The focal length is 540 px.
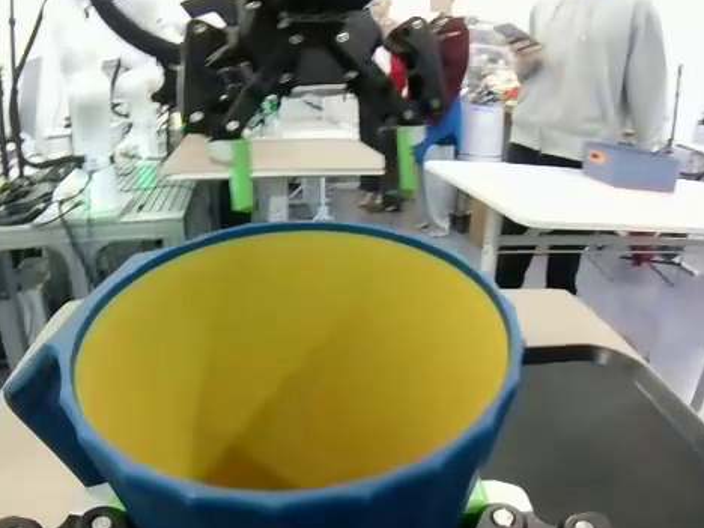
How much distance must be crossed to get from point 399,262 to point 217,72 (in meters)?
0.20

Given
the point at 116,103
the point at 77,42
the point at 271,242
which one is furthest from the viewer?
the point at 116,103

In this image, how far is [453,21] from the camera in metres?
3.20

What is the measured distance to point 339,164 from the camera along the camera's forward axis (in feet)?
4.51

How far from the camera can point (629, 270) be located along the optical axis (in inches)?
130.26

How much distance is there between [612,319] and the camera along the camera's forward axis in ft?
8.48

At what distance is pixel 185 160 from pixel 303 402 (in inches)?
56.12

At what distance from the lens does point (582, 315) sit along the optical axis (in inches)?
22.79

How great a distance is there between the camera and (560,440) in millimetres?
369

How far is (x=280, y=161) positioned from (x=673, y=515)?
1.25 meters

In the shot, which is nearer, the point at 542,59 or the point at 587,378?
the point at 587,378

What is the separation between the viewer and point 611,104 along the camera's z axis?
1.49 meters

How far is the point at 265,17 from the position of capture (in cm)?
27.1

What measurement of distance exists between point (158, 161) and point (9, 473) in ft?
6.38

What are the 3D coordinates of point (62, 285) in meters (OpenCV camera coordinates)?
(-1.092, 0.065, 1.854)

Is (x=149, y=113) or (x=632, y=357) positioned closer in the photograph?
(x=632, y=357)

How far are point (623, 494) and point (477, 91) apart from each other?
389.5 centimetres

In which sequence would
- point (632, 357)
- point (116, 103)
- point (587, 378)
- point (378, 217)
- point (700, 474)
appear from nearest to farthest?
point (700, 474), point (587, 378), point (632, 357), point (116, 103), point (378, 217)

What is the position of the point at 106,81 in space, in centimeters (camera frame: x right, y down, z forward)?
(-65.9, -51.3, 132.7)

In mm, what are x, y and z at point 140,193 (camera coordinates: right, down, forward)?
(-665, -233, 1625)

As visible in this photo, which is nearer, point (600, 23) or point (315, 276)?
point (315, 276)

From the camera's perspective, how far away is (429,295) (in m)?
0.12

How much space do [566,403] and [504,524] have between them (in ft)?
1.17
